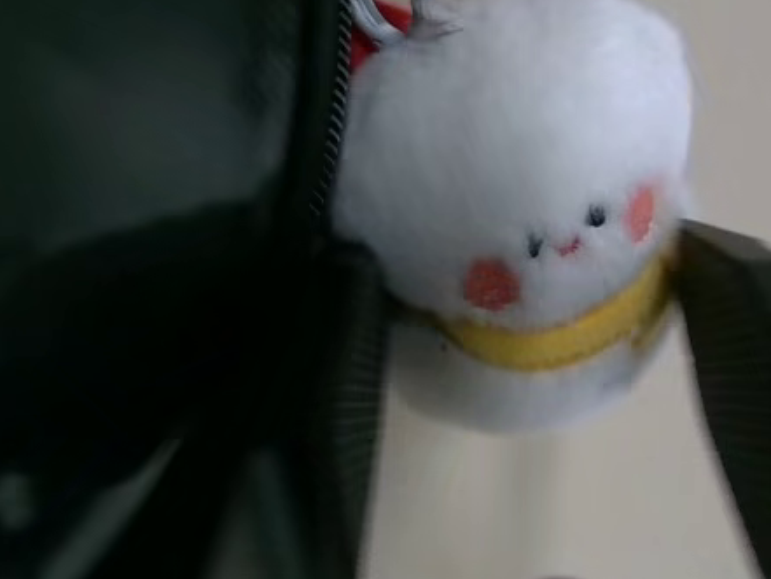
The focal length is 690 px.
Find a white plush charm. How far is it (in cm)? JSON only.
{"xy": [516, 230], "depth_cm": 8.2}
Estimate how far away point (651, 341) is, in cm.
9.5
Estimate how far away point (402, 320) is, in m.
0.091
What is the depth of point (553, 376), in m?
0.092
